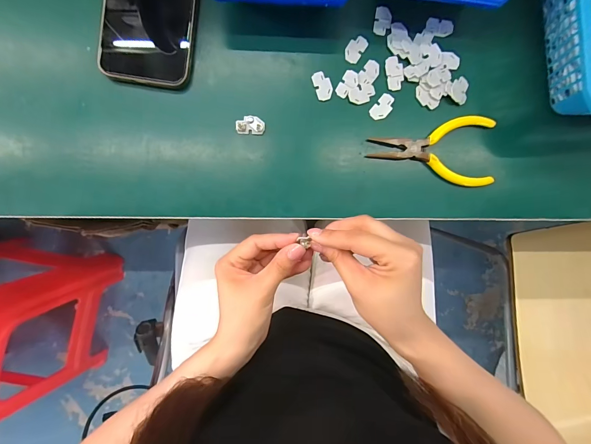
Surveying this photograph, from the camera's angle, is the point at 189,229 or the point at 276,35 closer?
the point at 276,35

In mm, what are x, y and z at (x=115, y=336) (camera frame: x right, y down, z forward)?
(-585, 372, 1009)

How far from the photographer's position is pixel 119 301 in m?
1.01

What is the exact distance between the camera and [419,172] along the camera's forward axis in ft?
0.99

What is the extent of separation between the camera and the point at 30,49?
28.5 cm

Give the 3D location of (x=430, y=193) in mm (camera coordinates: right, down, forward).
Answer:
(132, -27, 304)

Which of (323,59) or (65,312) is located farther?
(65,312)

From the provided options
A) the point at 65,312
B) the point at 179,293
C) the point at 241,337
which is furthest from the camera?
the point at 65,312

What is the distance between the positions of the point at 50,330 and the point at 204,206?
3.497 ft

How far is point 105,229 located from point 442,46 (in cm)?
65.8

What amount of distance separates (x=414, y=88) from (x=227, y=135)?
0.610 ft

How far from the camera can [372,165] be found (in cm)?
29.7

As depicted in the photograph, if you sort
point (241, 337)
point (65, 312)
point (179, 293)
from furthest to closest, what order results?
point (65, 312) > point (179, 293) > point (241, 337)

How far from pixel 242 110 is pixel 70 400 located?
119.3 cm

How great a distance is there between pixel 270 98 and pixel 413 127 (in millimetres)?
140

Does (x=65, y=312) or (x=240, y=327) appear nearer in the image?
(x=240, y=327)

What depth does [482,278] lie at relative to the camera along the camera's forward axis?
1.09 meters

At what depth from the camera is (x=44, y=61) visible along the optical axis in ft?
0.94

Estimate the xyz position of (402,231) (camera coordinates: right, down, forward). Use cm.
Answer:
(18.4, 1.6, 53.4)

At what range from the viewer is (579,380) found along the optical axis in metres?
0.62

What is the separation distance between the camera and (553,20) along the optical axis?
29.1cm

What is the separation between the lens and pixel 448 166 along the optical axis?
305 millimetres

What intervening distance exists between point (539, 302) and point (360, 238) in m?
0.57
